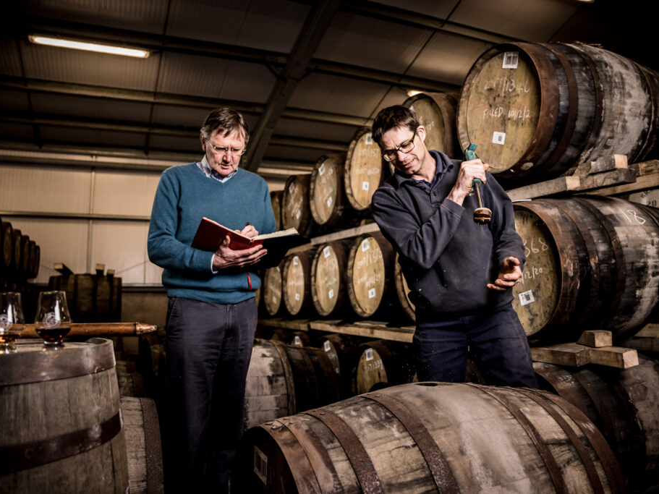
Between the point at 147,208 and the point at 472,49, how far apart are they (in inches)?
329

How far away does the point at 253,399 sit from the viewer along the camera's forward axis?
9.40ft

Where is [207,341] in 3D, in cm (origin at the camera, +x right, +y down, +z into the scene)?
(-58, 45, 213)

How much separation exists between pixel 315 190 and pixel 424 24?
3932mm

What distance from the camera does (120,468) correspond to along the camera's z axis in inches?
48.4

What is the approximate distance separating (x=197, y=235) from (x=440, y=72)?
7.80 m

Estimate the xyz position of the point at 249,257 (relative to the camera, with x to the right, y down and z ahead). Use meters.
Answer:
(-0.38, 0.05, 2.15)

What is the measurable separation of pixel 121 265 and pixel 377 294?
30.3 ft

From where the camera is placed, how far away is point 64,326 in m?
1.46

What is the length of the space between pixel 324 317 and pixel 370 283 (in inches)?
39.6

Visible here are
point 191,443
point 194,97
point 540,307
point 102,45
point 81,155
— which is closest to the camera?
point 191,443

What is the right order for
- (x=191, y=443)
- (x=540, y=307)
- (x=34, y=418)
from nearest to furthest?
(x=34, y=418)
(x=191, y=443)
(x=540, y=307)

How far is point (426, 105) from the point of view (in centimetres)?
353

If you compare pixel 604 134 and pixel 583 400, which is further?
pixel 604 134

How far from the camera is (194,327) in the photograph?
2.11 m

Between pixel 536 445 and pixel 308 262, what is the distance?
3.62 metres

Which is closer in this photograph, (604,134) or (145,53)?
(604,134)

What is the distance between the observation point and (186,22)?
6.96m

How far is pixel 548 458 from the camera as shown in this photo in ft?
4.76

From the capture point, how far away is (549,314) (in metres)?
2.43

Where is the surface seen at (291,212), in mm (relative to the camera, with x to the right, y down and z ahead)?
(-487, -440, 5699)

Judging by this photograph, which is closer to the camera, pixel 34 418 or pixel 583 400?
pixel 34 418

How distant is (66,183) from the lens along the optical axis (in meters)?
10.9
